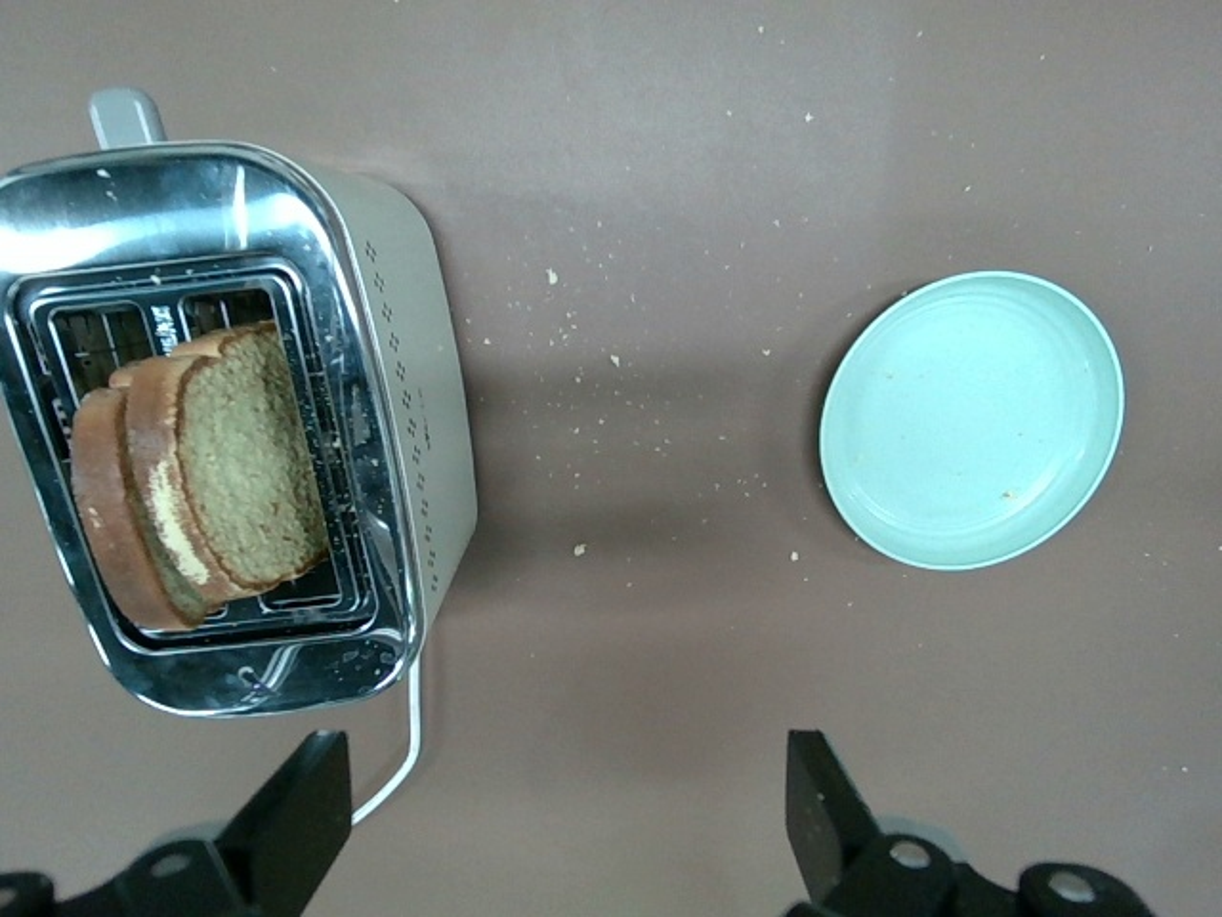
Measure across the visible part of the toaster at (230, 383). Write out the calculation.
Real span ≈ 24.3 cm
Opposite edges: (194, 142), (281, 711)
Span in pixels = √((281 - 194)² + (711 - 142)²) = 576 px
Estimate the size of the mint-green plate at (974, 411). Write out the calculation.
Real span ≈ 20.1 cm
Opposite edges: (858, 533), (1085, 307)
Span in pixels = √((1085 - 858)² + (533 - 307)²) = 320 px
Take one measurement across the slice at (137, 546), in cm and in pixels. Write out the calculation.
Real span ≈ 9.2 cm
Opposite edges: (80, 405), (171, 630)
Span in pixels = √((171 - 80)² + (630 - 405)²) = 243 px
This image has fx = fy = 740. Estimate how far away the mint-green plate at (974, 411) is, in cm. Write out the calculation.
Depth = focal length × real span / span in pixels = 740 × 20.1 / 320 = 46.5 cm
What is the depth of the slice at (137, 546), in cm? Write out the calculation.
Depth = focal length × real span / span in pixels = 740 × 9.2 / 243 = 28.0 cm
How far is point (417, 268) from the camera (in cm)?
39.5
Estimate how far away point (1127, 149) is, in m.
0.452
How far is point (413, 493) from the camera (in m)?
0.333
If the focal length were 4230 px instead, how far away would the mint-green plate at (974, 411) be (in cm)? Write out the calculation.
Depth = focal length × real span / span in pixels = 4230 × 20.1 / 320 = 265.7 cm
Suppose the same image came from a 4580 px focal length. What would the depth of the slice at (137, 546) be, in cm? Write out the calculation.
Depth = focal length × real span / span in pixels = 4580 × 9.2 / 243 = 173.4 cm
